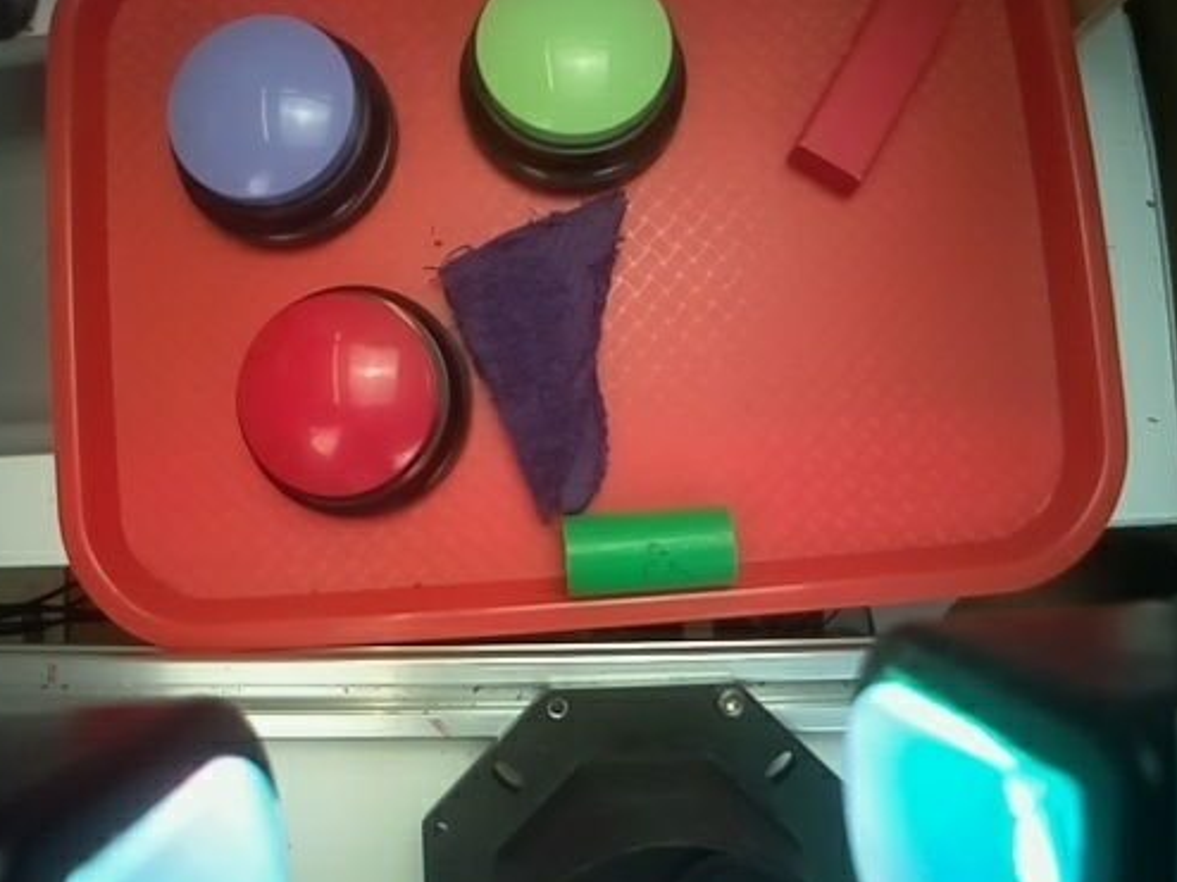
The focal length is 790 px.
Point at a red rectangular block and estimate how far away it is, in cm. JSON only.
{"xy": [877, 82], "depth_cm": 30.0}
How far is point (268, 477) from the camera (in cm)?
28.6
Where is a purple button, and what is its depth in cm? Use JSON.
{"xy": [275, 122], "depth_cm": 27.3}
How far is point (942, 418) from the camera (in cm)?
30.8
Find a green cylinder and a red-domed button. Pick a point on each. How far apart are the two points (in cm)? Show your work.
Green cylinder: at (649, 554), depth ≈ 28.3 cm
Red-domed button: at (346, 396), depth ≈ 27.2 cm
Difference across the image ≈ 12.0 cm
Depth difference = 28.3 - 27.2 = 1.1 cm
Distance = √(difference across the image² + depth difference²) = √(12.0² + 1.1²) = 12.1 cm
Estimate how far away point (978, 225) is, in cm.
31.3
